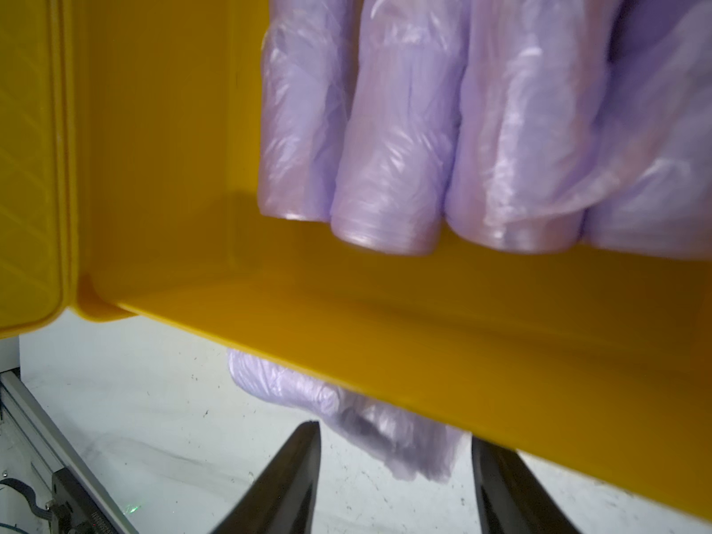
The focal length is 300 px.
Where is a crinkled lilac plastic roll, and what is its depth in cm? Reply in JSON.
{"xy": [305, 62], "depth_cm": 9.4}
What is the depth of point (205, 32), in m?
0.131
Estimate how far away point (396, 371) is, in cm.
7.8
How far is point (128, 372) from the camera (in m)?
0.241
